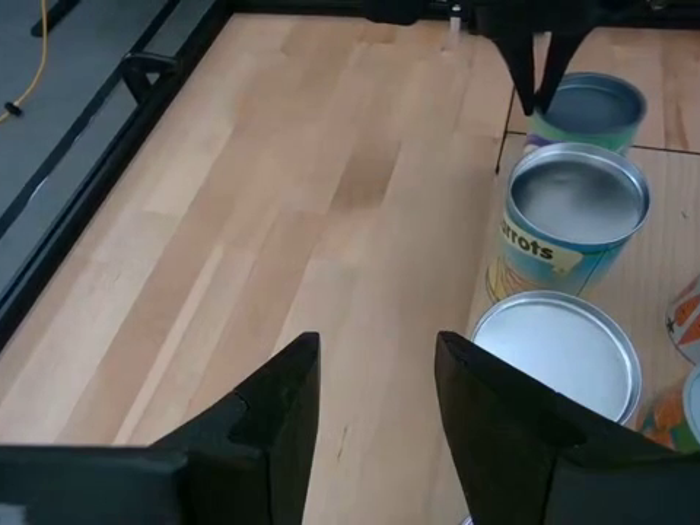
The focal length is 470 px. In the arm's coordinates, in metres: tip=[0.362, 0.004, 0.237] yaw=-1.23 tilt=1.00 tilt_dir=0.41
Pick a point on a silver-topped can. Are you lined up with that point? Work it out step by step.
Silver-topped can: at (595, 114)
Where the gripper would land if it went straight down: (390, 521)
Gap right in the image ≈ 0.146 m
Gap up in the image ≈ 0.201 m
Image right, in the arm's axes = (cos(yaw), sin(yaw)) = (cos(-1.23), sin(-1.23)) = (0.334, -0.942)
Image up, in the arm's axes = (-sin(yaw), cos(yaw)) = (0.942, 0.334)
Move = gap right × image right + gap up × image up = 0.146 × (0.334, -0.942) + 0.201 × (0.942, 0.334) = (0.238, -0.070) m
Target = tip + move = (0.362, 0.004) + (0.238, -0.070) = (0.600, -0.066) m
Length of the move = √(0.238² + (-0.070)²) = 0.248 m
Lined up (within 0.02 m)? 0.248 ≥ 0.02, so no
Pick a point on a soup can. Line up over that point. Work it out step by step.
Soup can: at (576, 210)
Where the gripper would land if it went straight down: (390, 521)
Gap right in the image ≈ 0.106 m
Gap up in the image ≈ 0.117 m
Image right, in the arm's axes = (cos(yaw), sin(yaw)) = (cos(-1.23), sin(-1.23)) = (0.334, -0.942)
Image up, in the arm's axes = (-sin(yaw), cos(yaw)) = (0.942, 0.334)
Move = gap right × image right + gap up × image up = 0.106 × (0.334, -0.942) + 0.117 × (0.942, 0.334) = (0.146, -0.061) m
Target = tip + move = (0.362, 0.004) + (0.146, -0.061) = (0.508, -0.057) m
Length of the move = √(0.146² + (-0.061)²) = 0.158 m
Lined up before moving (within 0.02 m)? 0.158 ≥ 0.02, so no
